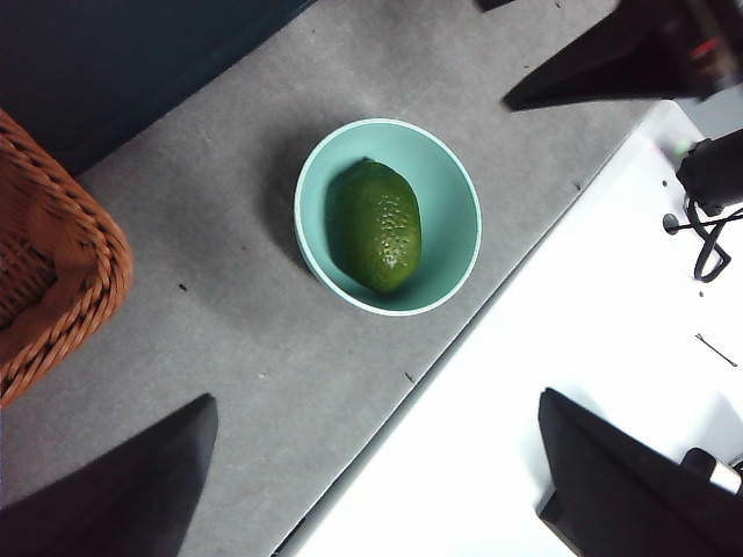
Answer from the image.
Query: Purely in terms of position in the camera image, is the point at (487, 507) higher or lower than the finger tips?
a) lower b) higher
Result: a
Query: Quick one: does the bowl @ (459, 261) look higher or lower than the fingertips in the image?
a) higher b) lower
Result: a
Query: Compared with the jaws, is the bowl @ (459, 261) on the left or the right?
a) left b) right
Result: b
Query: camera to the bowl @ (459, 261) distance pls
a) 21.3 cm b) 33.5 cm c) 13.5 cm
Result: b
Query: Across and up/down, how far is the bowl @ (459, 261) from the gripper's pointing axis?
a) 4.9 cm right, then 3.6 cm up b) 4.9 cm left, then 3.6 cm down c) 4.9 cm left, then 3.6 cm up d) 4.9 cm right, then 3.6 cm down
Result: d
